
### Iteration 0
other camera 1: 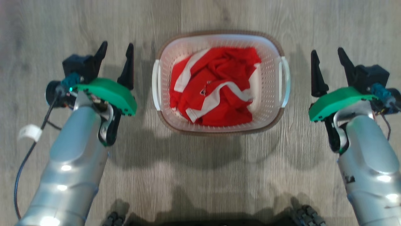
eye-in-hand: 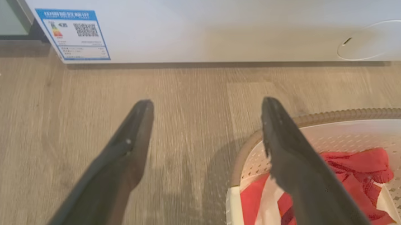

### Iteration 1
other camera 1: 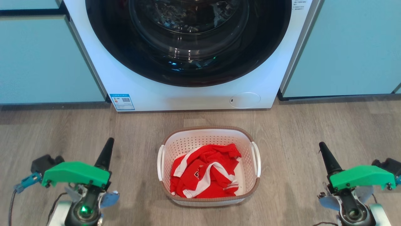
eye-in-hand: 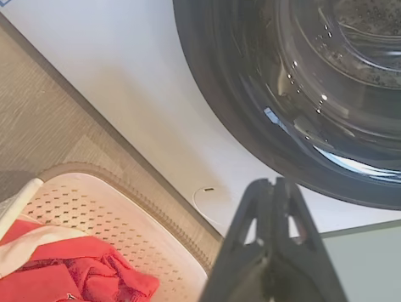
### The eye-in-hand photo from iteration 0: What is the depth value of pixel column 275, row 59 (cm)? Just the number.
44.7

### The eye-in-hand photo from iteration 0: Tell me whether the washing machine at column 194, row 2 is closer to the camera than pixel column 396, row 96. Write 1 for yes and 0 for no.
1

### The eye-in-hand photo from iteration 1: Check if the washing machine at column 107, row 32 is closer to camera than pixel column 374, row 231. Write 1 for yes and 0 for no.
1

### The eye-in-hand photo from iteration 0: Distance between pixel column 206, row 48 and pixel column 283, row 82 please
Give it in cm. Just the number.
16.6

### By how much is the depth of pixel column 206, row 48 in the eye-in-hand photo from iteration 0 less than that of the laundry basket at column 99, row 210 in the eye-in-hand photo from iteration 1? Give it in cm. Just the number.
11.8

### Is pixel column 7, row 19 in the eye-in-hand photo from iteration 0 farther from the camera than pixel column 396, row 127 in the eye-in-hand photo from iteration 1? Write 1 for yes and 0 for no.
0

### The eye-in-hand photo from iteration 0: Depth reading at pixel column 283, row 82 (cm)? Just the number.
47.6

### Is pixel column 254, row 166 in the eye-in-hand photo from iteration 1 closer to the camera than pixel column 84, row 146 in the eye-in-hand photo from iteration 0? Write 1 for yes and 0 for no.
0

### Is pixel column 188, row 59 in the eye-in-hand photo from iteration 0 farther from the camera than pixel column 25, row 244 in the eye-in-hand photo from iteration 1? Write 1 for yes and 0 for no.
0

